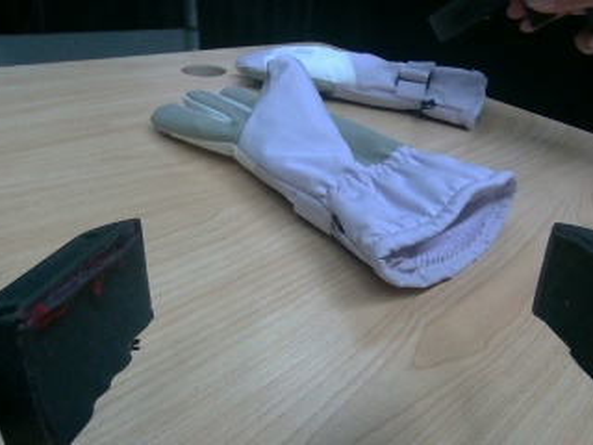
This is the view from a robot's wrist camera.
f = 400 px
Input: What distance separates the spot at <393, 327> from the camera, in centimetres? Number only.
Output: 16.9
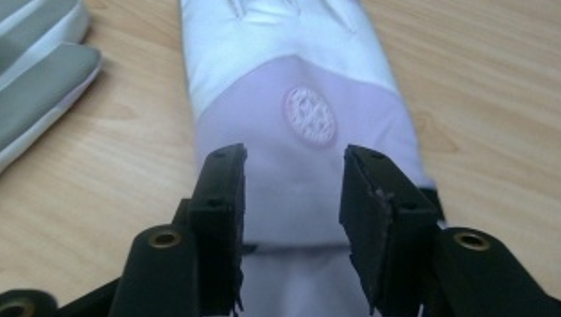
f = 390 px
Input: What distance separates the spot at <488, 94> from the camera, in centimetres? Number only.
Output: 23.8
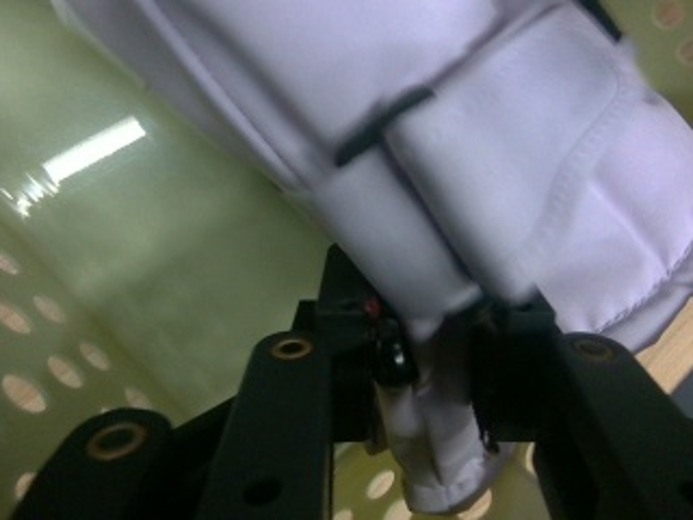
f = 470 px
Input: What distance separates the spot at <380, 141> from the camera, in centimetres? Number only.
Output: 7.8
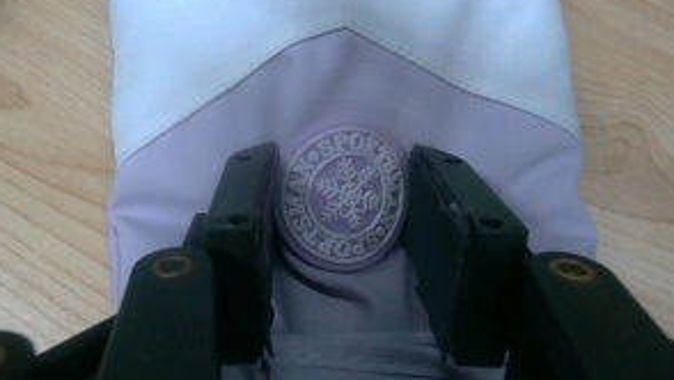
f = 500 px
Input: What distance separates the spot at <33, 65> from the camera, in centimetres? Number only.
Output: 13.0
